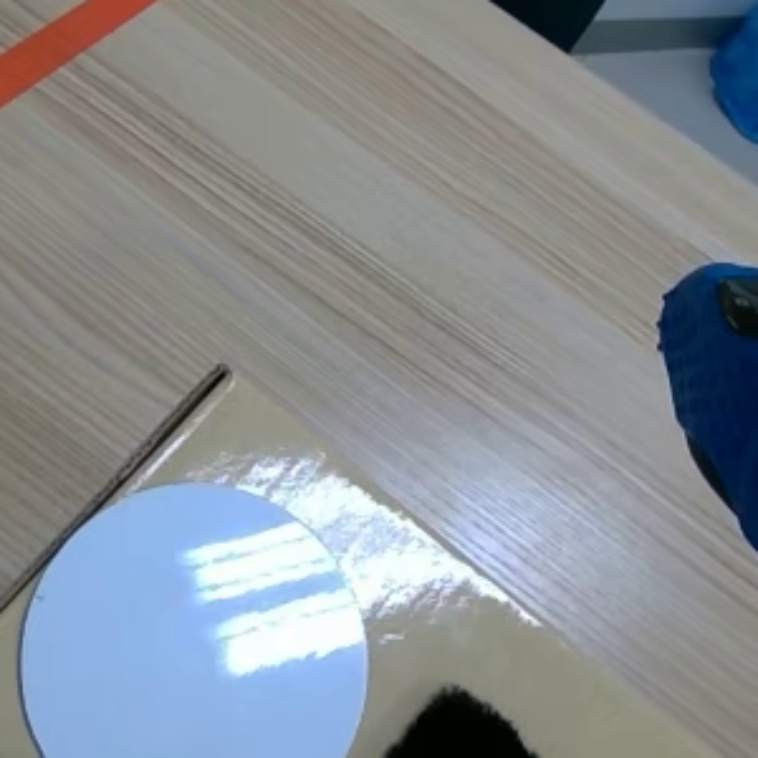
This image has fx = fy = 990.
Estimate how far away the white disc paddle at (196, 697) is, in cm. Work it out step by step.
Actual size ~ 6.6 cm
Endpoints: (22, 669), (356, 724)
Size in the image = sqrt((356 - 22)**2 + (724 - 669)**2) = 338 px
Depth = focal length * actual size / size in the image = 990 * 6.6 / 338 = 19.3 cm
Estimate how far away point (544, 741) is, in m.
0.209
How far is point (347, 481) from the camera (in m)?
0.228
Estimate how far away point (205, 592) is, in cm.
20.3
